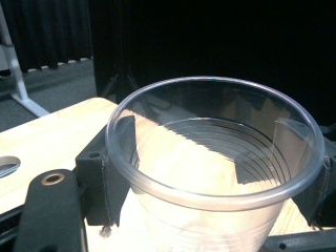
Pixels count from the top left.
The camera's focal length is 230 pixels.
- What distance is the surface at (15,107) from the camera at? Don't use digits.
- one hundred fifty-seven centimetres
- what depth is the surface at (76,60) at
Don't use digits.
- two hundred thirty-seven centimetres
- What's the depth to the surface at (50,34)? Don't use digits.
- two hundred seven centimetres
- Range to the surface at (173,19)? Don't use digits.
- one hundred thirteen centimetres
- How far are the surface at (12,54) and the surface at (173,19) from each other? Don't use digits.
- one hundred five centimetres
